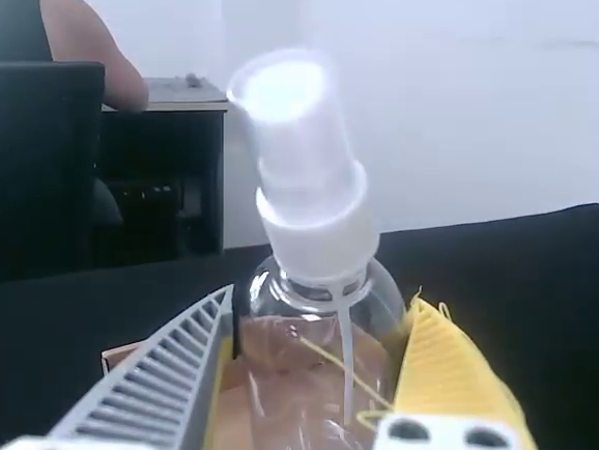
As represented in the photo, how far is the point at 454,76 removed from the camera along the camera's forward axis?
0.98 metres

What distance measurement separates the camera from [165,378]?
3.71 inches

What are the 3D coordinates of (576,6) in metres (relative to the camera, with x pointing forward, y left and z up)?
(0.738, -0.437, 0.344)

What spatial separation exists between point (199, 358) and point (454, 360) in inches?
2.10

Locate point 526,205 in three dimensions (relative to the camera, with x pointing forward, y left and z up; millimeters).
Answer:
(867, -415, 35)

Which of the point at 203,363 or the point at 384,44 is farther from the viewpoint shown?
the point at 384,44

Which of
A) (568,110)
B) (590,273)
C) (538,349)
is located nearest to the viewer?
(538,349)

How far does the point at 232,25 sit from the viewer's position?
1.78 m

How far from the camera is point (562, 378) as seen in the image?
368 millimetres

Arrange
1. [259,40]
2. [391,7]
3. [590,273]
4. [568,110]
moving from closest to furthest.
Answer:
[590,273], [568,110], [391,7], [259,40]

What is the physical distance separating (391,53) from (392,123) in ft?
0.55

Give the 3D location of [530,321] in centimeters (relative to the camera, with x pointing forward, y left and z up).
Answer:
(43.8, -21.0, -8.8)

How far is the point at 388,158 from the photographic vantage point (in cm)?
121.5

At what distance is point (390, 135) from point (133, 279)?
2.896ft

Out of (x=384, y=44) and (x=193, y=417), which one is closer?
(x=193, y=417)

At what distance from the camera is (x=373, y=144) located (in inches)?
49.56

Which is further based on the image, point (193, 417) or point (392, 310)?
point (392, 310)

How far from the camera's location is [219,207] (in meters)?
1.83

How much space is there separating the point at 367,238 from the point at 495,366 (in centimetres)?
32.3

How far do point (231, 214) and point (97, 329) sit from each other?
60.40 inches

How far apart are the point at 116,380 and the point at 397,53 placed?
1.15 meters

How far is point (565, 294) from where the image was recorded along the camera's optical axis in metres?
0.49

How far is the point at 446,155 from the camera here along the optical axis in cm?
103.5
